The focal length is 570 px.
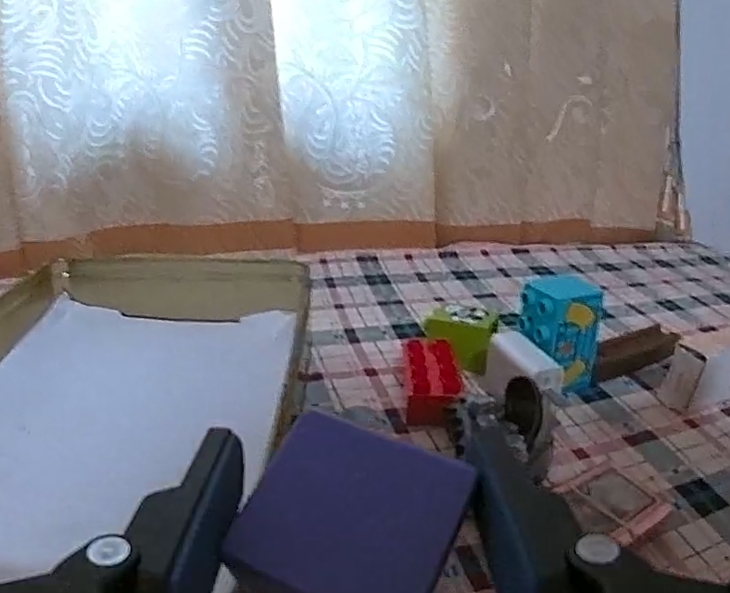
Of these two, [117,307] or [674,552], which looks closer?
[674,552]

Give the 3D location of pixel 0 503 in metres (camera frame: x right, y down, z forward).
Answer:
(-0.160, 0.091, 0.200)

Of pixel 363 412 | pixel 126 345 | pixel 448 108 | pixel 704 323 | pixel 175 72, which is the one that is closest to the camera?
pixel 363 412

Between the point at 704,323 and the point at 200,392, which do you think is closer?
the point at 200,392

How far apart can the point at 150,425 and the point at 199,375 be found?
56mm

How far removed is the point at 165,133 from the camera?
0.506 meters

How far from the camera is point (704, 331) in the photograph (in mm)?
409

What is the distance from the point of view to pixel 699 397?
28.8cm

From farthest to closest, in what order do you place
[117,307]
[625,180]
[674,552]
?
[625,180]
[117,307]
[674,552]

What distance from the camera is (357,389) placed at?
326 mm

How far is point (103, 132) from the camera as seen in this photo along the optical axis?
501 millimetres

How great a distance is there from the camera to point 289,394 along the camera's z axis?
23.4 cm

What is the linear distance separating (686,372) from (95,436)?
32.5 cm

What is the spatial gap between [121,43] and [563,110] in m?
0.463

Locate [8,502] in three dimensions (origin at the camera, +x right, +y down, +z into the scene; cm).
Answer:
(-15.6, 9.1, 20.1)

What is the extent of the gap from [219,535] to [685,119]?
804 mm

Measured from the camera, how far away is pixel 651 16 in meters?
0.539

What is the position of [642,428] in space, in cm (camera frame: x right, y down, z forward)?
(15.6, 7.4, 28.4)

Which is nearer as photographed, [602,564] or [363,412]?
[602,564]

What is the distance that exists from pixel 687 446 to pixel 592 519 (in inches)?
4.28

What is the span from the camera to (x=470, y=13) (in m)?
0.513

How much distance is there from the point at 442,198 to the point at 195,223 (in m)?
0.256

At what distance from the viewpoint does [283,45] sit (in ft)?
1.615
